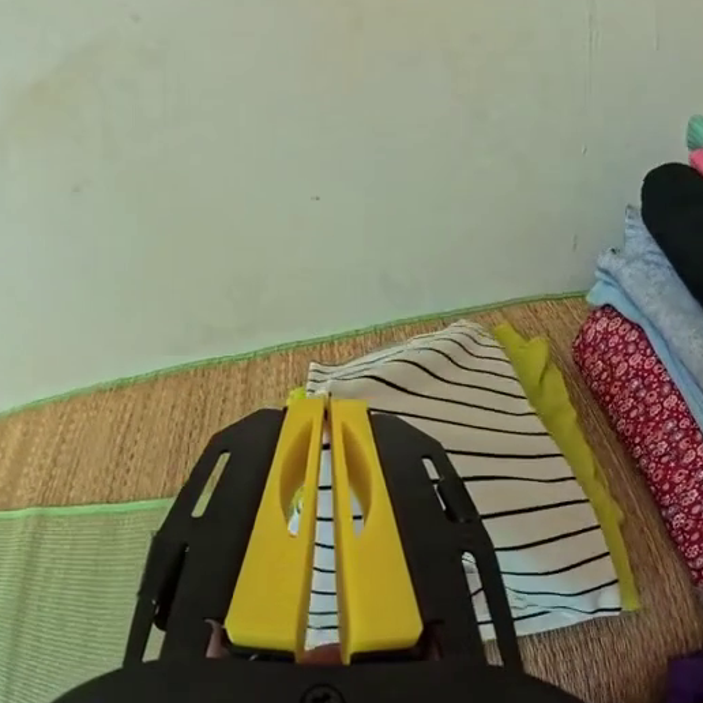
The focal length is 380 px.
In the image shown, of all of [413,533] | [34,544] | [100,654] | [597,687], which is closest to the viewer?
[413,533]

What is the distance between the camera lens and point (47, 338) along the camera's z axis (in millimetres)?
529

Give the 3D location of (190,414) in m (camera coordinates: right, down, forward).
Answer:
(-0.233, 0.087, 0.512)

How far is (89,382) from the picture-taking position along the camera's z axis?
0.60 metres

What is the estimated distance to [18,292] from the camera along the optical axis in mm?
467

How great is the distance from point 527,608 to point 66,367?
2.486 ft

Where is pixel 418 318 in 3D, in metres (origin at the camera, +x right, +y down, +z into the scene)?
(0.099, -0.050, 0.561)

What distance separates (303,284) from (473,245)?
0.770 feet

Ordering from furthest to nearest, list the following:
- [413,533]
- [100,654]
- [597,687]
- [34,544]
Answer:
[34,544], [100,654], [597,687], [413,533]

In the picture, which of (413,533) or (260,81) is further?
(260,81)

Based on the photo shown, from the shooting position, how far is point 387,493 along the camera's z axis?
8.1 centimetres

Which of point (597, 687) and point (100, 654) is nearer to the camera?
point (597, 687)

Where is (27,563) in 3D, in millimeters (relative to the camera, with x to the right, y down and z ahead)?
(-462, 285, 361)

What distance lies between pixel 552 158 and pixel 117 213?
0.55 m

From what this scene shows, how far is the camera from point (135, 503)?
41.9 centimetres

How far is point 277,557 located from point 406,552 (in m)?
0.03

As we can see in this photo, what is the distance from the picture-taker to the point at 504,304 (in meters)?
0.54

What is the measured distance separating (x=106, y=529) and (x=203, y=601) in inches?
19.11

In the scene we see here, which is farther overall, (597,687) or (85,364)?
(85,364)

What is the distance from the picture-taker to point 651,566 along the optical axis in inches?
9.88

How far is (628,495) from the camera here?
1.010 ft

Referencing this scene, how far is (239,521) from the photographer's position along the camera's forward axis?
7.1 cm

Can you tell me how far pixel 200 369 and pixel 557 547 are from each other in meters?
0.53
